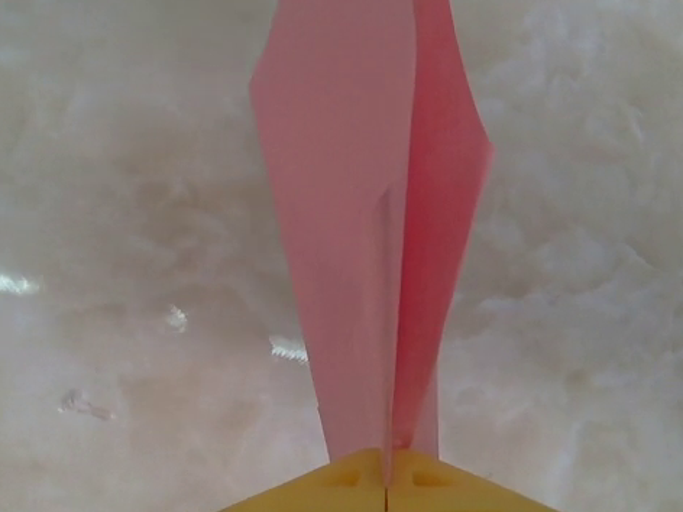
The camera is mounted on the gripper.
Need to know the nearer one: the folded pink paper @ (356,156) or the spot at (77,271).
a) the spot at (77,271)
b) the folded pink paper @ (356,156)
a

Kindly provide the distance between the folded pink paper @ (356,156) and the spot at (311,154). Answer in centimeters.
1.6 cm

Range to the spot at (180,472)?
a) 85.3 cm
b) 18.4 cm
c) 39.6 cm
b

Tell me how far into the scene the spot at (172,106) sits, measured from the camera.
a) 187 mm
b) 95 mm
a

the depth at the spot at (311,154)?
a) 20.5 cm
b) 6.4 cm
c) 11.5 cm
a

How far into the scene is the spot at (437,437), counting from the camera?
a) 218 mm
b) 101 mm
a

